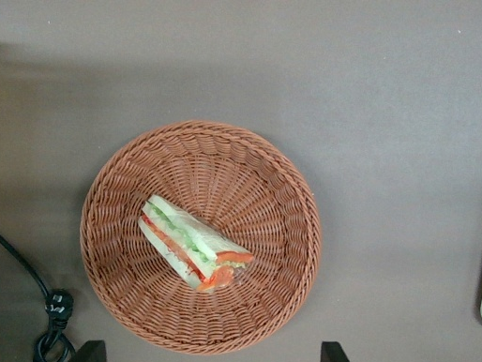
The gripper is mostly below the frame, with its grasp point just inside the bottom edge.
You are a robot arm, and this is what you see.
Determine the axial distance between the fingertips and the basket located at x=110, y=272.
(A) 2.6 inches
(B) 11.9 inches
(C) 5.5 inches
(B)
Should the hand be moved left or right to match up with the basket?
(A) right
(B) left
(B)
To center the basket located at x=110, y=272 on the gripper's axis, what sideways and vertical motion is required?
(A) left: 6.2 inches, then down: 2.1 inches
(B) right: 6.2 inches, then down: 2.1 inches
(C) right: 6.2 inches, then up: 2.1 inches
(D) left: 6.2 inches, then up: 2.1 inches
(A)
